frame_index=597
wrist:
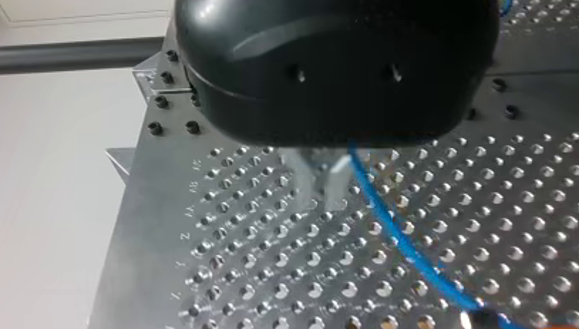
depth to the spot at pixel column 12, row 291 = 103.5 cm.
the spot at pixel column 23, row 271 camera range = 106.7 cm.
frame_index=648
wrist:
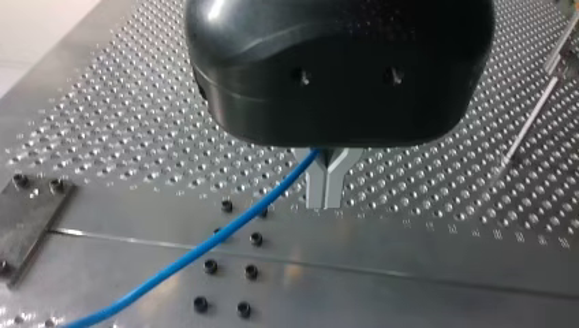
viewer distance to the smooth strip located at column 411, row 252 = 34.1 cm.
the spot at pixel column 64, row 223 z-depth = 32.6 cm.
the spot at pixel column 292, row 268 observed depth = 31.8 cm.
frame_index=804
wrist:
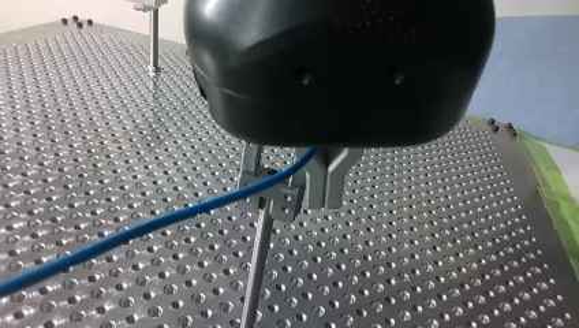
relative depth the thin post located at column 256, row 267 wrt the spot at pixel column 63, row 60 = -37.3 cm.
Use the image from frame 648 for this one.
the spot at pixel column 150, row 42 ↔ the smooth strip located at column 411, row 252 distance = 41.6 cm.
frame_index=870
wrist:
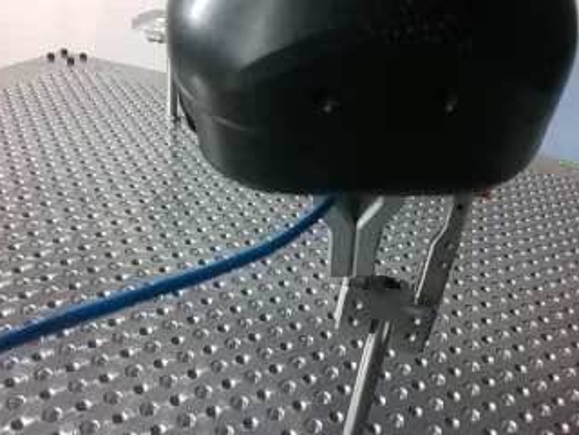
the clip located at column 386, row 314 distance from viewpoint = 17.5 cm.
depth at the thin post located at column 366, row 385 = 19.8 cm.
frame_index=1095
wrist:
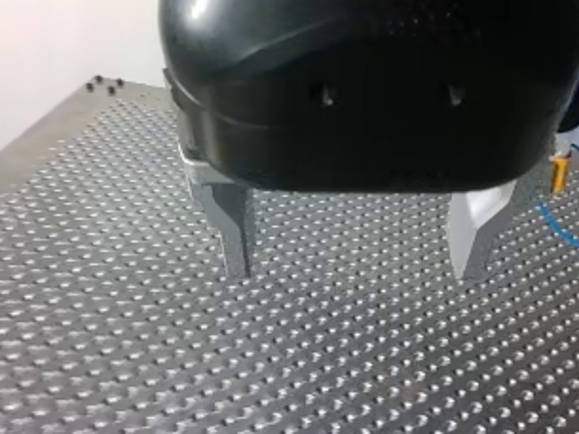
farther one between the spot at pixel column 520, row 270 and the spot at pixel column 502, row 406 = The spot at pixel column 520, row 270.
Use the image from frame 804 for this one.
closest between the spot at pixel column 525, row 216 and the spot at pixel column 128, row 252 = The spot at pixel column 128, row 252.
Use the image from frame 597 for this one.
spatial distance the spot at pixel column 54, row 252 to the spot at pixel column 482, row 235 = 110.8 cm.
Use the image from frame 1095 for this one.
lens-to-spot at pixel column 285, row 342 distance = 44.5 cm.
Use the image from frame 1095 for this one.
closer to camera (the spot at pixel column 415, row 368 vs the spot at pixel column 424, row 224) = The spot at pixel column 415, row 368.
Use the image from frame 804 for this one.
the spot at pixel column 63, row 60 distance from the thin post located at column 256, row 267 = 53.0 cm.
